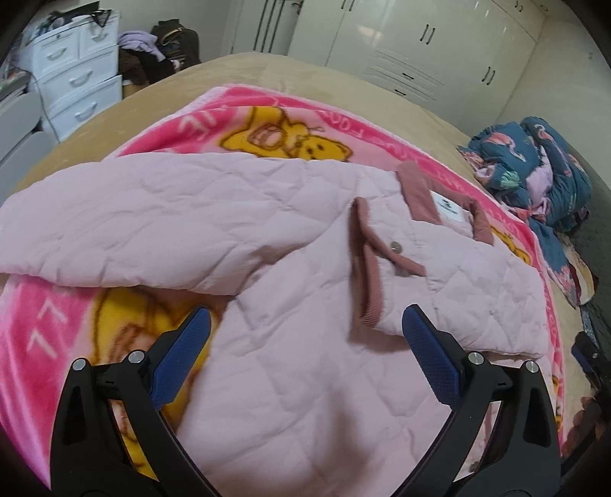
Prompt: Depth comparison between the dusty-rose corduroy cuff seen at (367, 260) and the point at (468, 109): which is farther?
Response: The more distant is the point at (468, 109).

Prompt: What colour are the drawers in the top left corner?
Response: White

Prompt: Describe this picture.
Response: A pale pink quilted jacket lies on a bright pink blanket with yellow cartoon figures on a bed, with dark gripper fingers in front and white furniture behind.

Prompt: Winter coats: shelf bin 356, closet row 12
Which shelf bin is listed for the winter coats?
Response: Bin 356

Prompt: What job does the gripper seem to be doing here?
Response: It seems to be folding a quilted jacket laid out on a bed.

